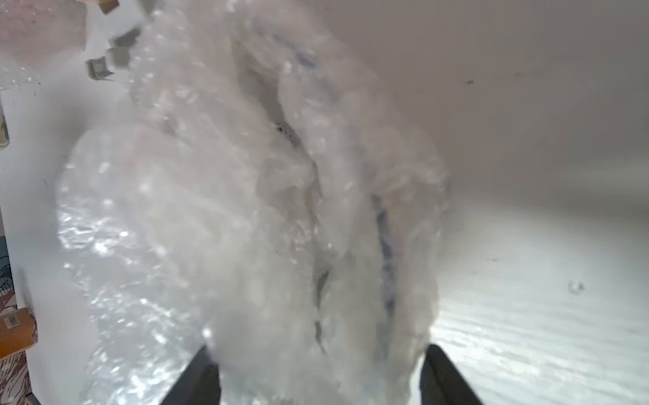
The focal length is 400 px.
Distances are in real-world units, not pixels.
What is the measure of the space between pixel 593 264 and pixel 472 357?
51mm

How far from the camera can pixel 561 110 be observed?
0.353 ft

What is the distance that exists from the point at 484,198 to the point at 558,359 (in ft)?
0.16

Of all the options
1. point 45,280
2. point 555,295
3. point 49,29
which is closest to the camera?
point 555,295

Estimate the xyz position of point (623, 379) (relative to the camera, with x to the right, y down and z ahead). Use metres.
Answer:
(0.081, 0.044, 0.117)

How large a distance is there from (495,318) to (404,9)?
0.10m

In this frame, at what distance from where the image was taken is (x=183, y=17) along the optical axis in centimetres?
10.2

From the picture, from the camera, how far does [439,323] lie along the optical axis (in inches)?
5.91

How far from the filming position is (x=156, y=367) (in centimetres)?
11.6

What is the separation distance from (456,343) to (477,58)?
92 mm

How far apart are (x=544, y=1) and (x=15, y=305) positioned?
0.90m

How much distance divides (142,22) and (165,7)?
3.82 inches

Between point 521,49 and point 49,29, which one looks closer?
point 521,49

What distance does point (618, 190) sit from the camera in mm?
105

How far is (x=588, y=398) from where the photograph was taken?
12.4cm

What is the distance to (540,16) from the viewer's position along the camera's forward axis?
104mm

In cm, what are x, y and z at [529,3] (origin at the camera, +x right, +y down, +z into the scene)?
(5.7, -5.2, 10.5)

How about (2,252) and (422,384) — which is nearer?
(422,384)

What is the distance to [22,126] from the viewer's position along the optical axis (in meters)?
0.48

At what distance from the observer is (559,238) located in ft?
0.39

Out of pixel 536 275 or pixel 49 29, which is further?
pixel 49 29

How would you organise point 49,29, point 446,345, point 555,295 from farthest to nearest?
point 49,29, point 446,345, point 555,295

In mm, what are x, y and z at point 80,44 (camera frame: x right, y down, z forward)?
(-198, -120, 304)
